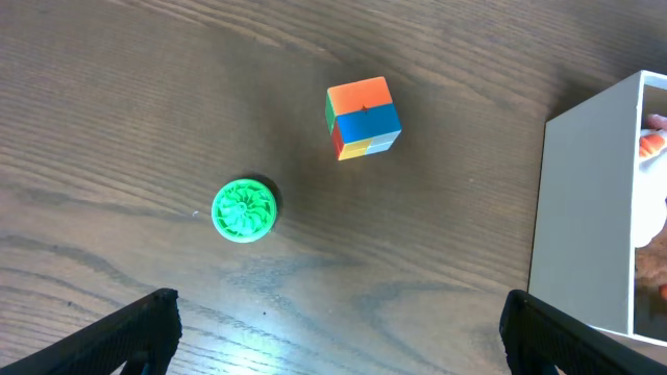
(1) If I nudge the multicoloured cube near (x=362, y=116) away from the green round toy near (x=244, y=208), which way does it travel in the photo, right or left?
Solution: Right
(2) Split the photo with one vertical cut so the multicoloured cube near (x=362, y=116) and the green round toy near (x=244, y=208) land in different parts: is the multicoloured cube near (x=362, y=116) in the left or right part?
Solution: Right
